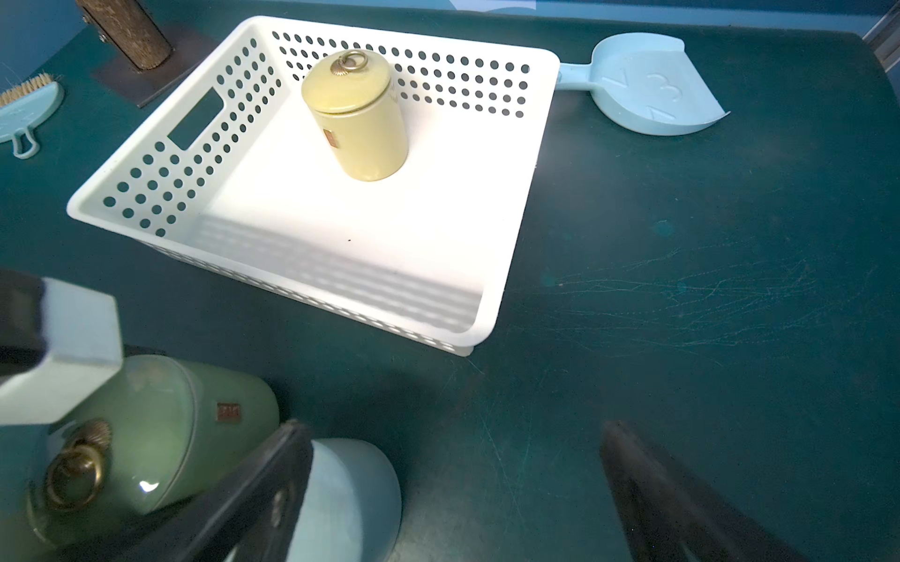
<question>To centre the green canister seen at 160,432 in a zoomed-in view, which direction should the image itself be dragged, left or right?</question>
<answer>Right</answer>
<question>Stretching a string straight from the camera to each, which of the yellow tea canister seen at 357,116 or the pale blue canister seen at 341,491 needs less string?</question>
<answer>The pale blue canister</answer>
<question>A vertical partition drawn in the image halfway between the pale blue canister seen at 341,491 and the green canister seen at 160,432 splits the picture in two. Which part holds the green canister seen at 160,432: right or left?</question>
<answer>Left</answer>
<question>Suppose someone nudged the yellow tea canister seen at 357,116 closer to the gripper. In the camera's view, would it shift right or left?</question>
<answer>Right</answer>
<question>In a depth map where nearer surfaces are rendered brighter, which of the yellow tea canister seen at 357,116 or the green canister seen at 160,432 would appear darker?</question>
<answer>The yellow tea canister</answer>
